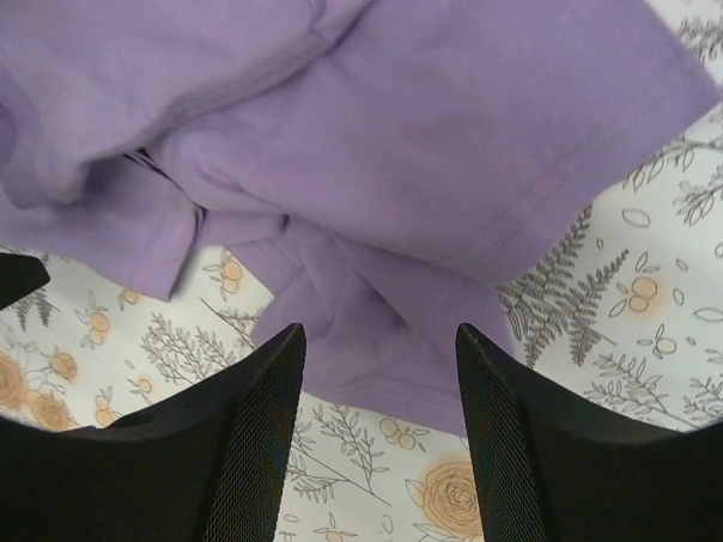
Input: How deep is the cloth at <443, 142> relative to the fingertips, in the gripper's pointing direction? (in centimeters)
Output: Close to 5.7 centimeters.
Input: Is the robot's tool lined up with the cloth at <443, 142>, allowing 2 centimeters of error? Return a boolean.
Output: false
